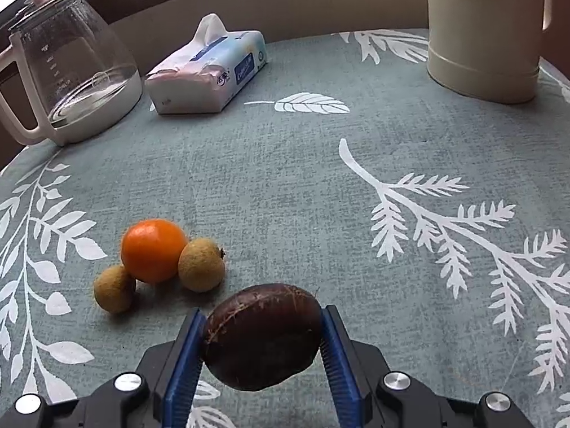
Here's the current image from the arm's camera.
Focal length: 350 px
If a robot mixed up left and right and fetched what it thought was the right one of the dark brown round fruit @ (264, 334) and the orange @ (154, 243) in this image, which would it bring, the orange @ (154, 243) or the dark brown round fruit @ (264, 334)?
The orange.

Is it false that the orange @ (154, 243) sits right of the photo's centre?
Yes.

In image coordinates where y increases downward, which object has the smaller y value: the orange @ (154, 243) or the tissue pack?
The tissue pack.

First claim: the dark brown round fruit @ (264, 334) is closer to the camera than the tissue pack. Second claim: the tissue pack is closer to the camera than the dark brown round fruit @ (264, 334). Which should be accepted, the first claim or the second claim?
The first claim.

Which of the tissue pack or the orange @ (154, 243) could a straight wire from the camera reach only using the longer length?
The tissue pack.

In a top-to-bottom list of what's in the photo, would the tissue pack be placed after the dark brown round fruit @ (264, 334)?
No.

